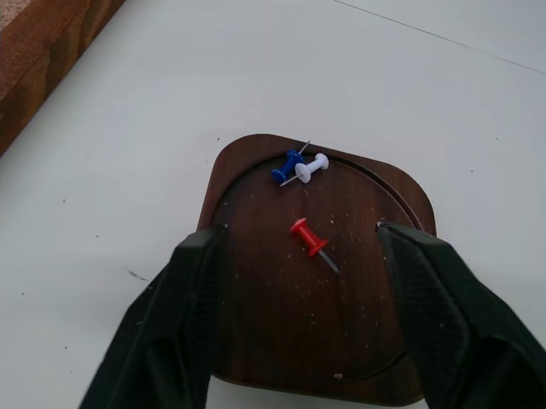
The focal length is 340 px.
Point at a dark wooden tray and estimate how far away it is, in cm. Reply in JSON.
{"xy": [290, 333], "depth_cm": 11.3}
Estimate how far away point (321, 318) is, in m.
0.118
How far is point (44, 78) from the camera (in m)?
0.131
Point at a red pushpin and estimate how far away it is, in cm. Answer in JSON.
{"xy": [309, 239], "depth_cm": 12.9}
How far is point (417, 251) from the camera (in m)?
0.078
